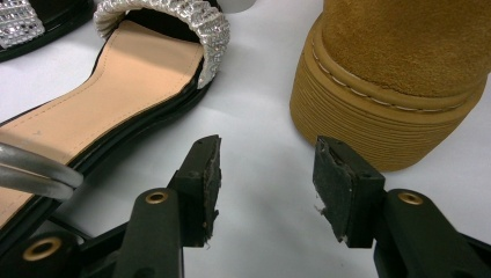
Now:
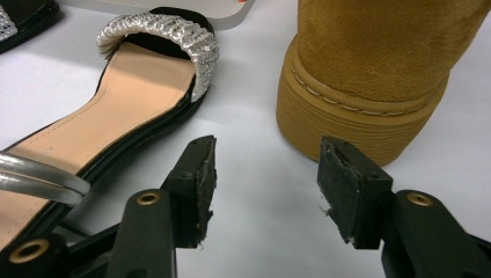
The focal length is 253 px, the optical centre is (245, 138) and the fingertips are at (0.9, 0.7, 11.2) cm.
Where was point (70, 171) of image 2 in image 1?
[60, 161]
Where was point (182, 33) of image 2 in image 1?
[191, 10]
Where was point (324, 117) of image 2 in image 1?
[350, 111]
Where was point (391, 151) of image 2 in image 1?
[419, 152]
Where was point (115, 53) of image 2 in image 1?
[114, 32]
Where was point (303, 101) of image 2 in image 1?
[327, 92]
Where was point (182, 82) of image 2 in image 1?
[188, 67]
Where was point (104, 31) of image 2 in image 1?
[103, 6]
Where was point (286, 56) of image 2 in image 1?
[307, 41]
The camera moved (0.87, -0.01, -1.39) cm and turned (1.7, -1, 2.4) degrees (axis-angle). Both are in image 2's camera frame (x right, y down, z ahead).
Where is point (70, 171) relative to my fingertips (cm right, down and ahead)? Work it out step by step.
In image 1: (60, 161)
Lens distortion: small
With the camera's turn undone = (60, 161) rotated by (-1.7, 1, -2.4) degrees = (67, 176)
Disparity in y = 176 − 171 = 5 px, too small to triangulate
Depth ≈ 11.4 cm
Right of the camera = (x − centre x) × depth ÷ focal length = (70 − 245) × 11.4 ÷ 253 = -7.9 cm
Down from the camera = (y − centre y) × depth ÷ focal length = (171 − 138) × 11.4 ÷ 253 = 1.5 cm
Offset = (right, down, depth) − fingertips = (-7.9, 1.5, 11.4) − (0.9, 0.7, 11.2) = (-8.8, 0.8, 0.2) cm
Between the fingers? no
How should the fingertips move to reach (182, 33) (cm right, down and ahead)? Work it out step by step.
In image 1: (191, 10)
Lens distortion: small
With the camera's turn undone = (191, 10) rotated by (-1.7, 1, -2.4) degrees = (191, 22)
Disparity in y = 22 − 33 = -11 px
Pixels from centre = 22 − 138 = -116 px
Depth = (focal length × move down − pixels from centre × move ahead) ÷ disparity = (253 × (-0.01) − (-116) × (-1.39)) ÷ (-11) = (-2.53 − 161.24) ÷ (-11) = -163.77 ÷ (-11) = 14.9 cm
Right of the camera = (x − centre x) × depth ÷ focal length = (182 − 245) × 14.9 ÷ 253 = -3.7 cm
Down from the camera = (y − centre y) × depth ÷ focal length = (33 − 138) × 14.9 ÷ 253 = -6.2 cm
Offset = (right, down, depth) − fingertips = (-3.7, -6.2, 14.9) − (0.9, 0.7, 11.2) = (-4.6, -6.9, 3.7) cm
Between the fingers? no
